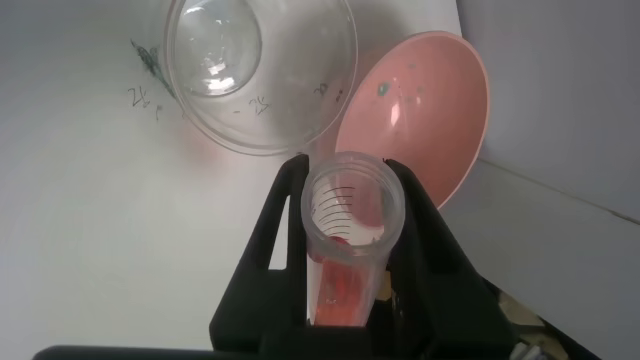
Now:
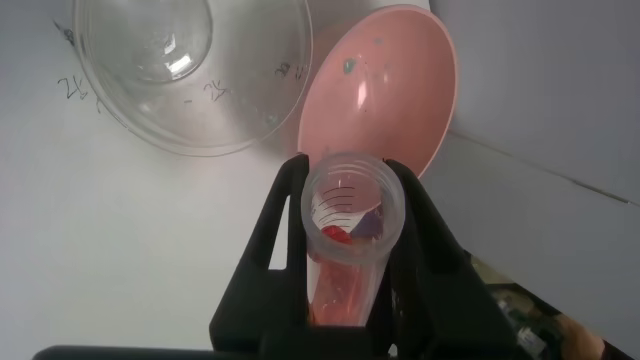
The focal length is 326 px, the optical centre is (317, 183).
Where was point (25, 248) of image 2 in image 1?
[81, 237]
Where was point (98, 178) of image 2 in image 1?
[149, 178]
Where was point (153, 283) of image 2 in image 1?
[185, 284]
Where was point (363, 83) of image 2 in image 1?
[396, 106]
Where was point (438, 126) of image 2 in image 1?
[469, 149]
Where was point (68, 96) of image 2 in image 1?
[133, 104]
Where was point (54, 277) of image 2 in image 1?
[101, 268]
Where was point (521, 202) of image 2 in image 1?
[556, 234]
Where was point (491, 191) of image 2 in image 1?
[523, 222]
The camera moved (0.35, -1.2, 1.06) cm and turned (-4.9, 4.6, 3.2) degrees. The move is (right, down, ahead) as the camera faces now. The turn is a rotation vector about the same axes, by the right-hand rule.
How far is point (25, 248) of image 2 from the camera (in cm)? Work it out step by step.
Match in image 1: (81, 237)
Lens distortion: small
Without the rotation = (81, 237) rotated by (4.9, -4.6, -3.2) degrees = (45, 226)
Parallax in y = 226 − 248 = -22 px
Pixels from centre = 226 − 183 = 43 px
Depth = (focal length × move down − pixels from centre × move ahead) ÷ parallax = (326 × (-1.2) − 43 × 1.06) ÷ (-22) = (-391.2 − 45.58) ÷ (-22) = -436.78 ÷ (-22) = 19.9 cm
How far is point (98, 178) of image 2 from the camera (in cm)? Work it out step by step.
Match in image 1: (149, 178)
Lens distortion: small
Without the rotation = (149, 178) rotated by (4.9, -4.6, -3.2) degrees = (113, 160)
Parallax in y = 160 − 178 = -18 px
Pixels from centre = 160 − 183 = -23 px
Depth = (focal length × move down − pixels from centre × move ahead) ÷ parallax = (326 × (-1.2) − (-23) × 1.06) ÷ (-18) = (-391.2 − (-24.38)) ÷ (-18) = -366.82 ÷ (-18) = 20.4 cm
